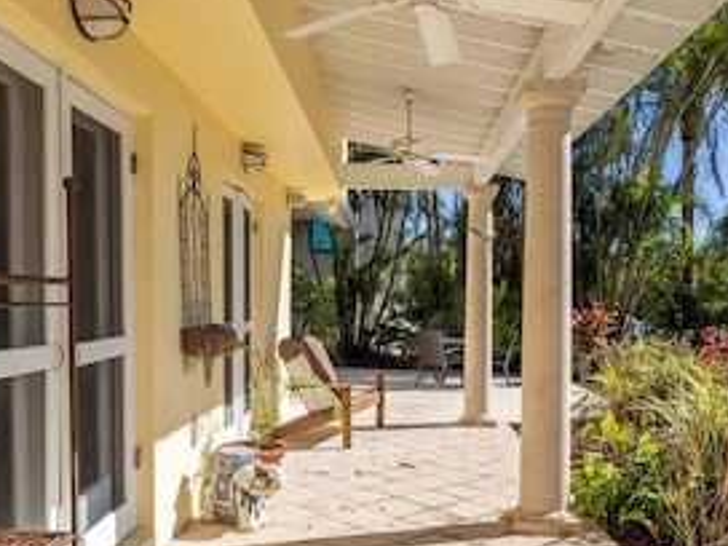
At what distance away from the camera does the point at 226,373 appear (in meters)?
5.53

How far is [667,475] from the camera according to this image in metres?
3.90

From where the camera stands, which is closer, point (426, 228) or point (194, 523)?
point (194, 523)

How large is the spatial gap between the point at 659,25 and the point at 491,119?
7.80ft

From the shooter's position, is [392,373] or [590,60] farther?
[392,373]

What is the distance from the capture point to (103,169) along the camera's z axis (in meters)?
3.49

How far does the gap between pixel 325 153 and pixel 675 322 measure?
9.57 metres

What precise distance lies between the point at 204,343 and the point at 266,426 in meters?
2.21

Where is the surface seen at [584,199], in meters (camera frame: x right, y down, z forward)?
(4.03, -1.29, 13.51)

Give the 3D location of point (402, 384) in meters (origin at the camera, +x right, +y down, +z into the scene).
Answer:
(0.61, 1.72, 11.16)

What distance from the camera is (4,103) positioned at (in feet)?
8.55

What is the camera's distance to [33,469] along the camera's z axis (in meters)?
2.71

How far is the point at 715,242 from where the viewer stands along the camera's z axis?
1441 centimetres

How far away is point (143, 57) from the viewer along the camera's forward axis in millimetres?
3484

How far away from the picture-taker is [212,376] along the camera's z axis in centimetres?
485

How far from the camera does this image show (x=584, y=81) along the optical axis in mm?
4117

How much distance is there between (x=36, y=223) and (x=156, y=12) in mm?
983

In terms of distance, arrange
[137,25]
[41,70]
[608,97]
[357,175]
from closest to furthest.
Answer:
[41,70]
[137,25]
[608,97]
[357,175]

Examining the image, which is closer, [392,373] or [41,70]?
[41,70]

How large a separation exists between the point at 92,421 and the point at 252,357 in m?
3.30

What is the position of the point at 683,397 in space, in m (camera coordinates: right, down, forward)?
(1.74, 0.68, 3.91)

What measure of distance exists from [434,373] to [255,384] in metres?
5.75

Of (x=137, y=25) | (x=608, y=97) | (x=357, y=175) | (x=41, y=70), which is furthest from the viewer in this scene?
(x=357, y=175)
